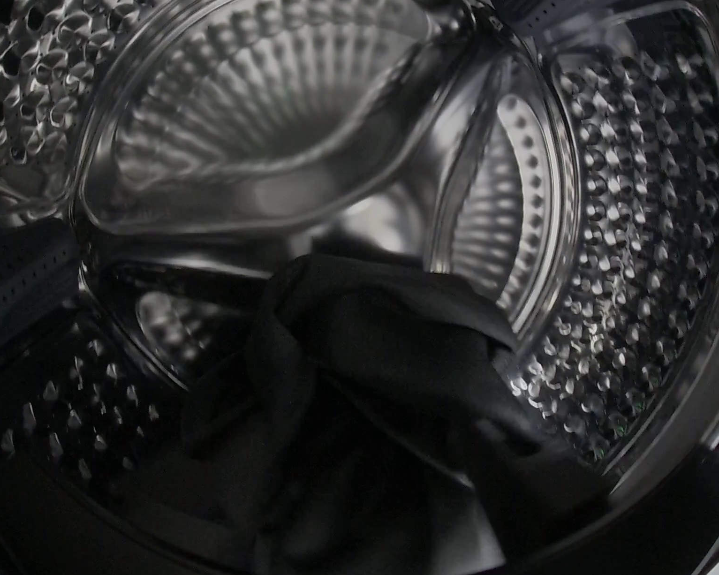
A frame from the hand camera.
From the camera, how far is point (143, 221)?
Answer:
Approximately 13.8 cm
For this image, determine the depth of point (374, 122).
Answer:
Approximately 13.9 cm
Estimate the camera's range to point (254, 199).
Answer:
Approximately 14.5 cm
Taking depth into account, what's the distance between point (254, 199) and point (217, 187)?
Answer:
Approximately 2.8 cm
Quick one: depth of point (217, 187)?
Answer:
Approximately 13.9 cm
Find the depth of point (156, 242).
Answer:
Approximately 14.6 cm
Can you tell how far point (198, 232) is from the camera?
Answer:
Approximately 14.7 cm
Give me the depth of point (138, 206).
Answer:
Approximately 13.5 cm
